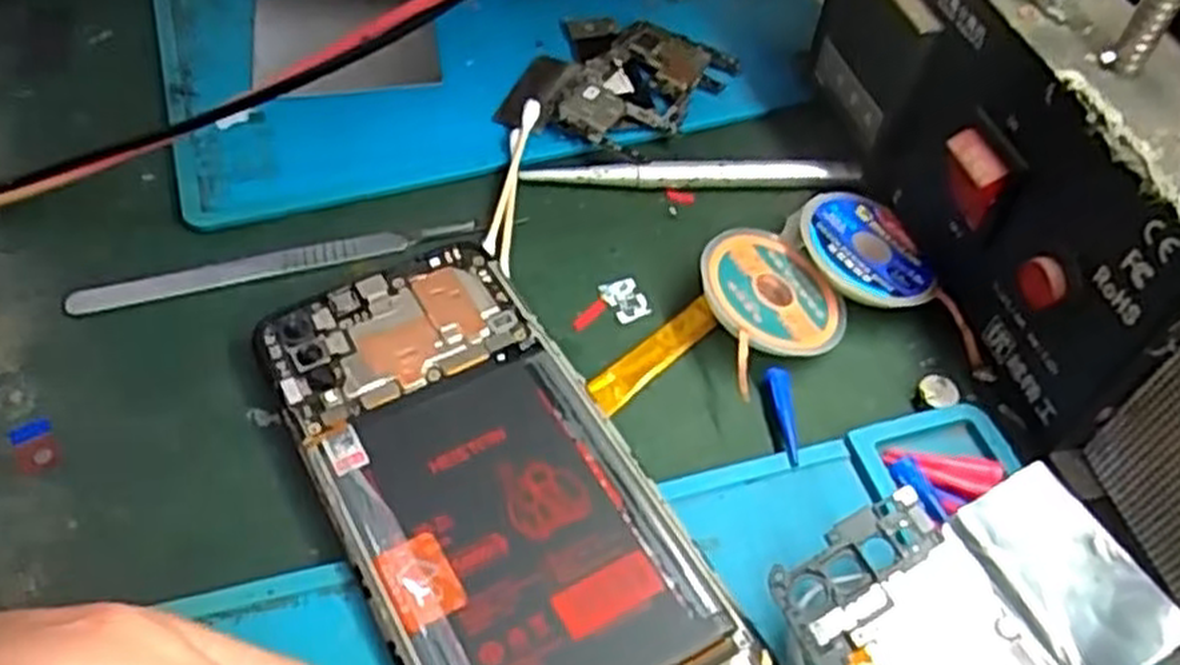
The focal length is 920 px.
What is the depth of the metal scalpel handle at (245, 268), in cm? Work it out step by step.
Edge pixels: (64, 307), (476, 224)
True span ≈ 12.8 cm
Span in the image = √((476 - 64)² + (307 - 224)²) = 420 px
Depth = focal length · true span / span in the image = 920 · 12.8 / 420 = 28.0 cm
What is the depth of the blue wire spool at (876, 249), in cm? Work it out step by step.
Edge pixels: (816, 194), (908, 307)
True span ≈ 4.4 cm
Span in the image = √((908 - 816)² + (307 - 194)²) = 146 px
Depth = focal length · true span / span in the image = 920 · 4.4 / 146 = 27.7 cm
